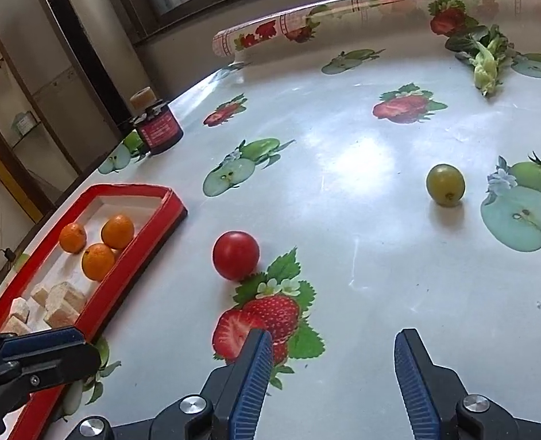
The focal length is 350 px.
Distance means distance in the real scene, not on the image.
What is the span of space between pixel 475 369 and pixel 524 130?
0.703ft

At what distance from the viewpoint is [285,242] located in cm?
24.9

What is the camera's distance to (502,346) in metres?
0.14

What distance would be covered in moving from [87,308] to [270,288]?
0.490 feet

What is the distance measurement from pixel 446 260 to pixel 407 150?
119 mm

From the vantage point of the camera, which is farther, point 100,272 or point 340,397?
point 100,272

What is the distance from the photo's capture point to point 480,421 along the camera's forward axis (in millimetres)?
58

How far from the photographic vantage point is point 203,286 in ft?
0.83

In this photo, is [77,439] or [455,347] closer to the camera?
[77,439]

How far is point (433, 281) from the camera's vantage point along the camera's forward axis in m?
0.18

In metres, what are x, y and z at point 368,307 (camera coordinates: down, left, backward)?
(0.048, -0.053, -0.185)

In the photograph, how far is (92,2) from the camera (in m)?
1.52

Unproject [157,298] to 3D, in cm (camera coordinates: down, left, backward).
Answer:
(6.0, 9.1, -26.6)

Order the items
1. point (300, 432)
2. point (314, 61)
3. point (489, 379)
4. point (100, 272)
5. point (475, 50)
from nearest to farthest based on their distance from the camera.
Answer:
point (489, 379), point (300, 432), point (100, 272), point (475, 50), point (314, 61)

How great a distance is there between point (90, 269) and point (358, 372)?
25.6cm

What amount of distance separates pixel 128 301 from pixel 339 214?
7.36 inches

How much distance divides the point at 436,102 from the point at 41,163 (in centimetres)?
221.6

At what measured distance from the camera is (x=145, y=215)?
36.1 cm

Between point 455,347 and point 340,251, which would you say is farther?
point 340,251

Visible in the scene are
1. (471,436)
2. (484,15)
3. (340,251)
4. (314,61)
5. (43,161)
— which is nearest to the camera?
(471,436)

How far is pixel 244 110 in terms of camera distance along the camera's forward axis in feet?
1.55

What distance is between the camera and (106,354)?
0.24m

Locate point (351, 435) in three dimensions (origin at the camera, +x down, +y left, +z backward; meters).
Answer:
(0.100, -0.035, -0.139)
